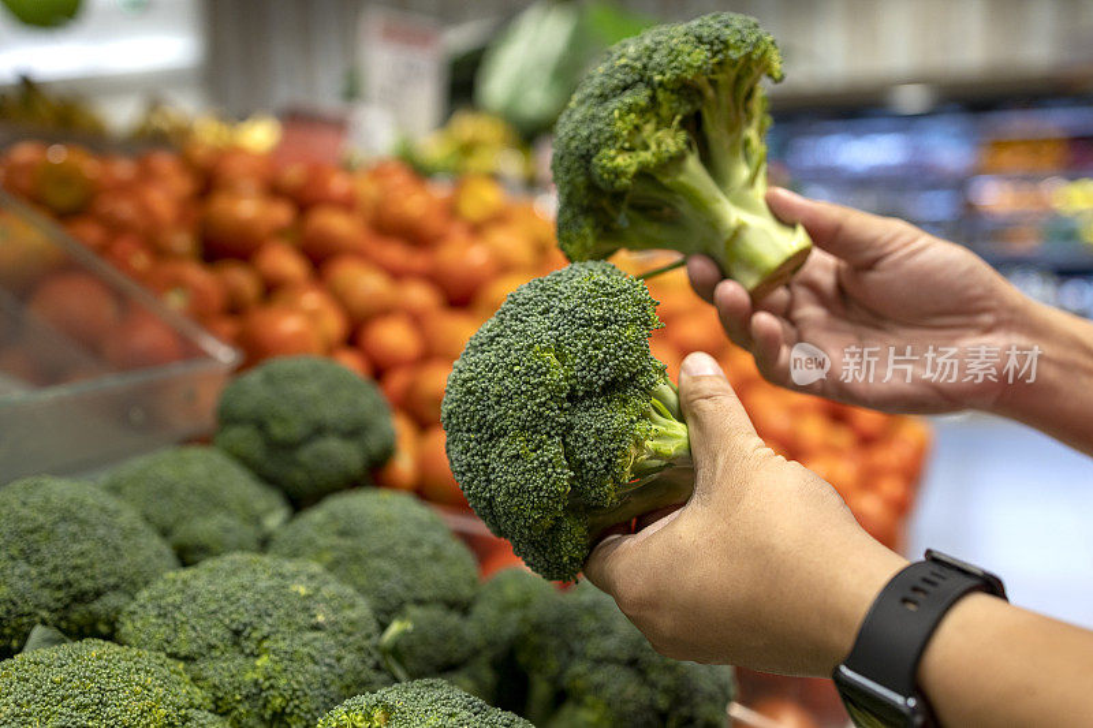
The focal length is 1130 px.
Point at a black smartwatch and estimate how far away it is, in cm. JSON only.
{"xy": [903, 641], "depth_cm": 39.0}
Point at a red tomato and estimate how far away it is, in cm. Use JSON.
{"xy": [75, 306], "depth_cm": 74.8}
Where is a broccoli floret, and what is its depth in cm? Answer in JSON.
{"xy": [564, 417], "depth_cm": 46.6}
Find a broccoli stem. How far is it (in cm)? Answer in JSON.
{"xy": [732, 227], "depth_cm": 56.7}
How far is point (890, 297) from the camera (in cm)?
62.2
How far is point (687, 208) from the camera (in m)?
0.572
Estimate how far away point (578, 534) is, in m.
0.471
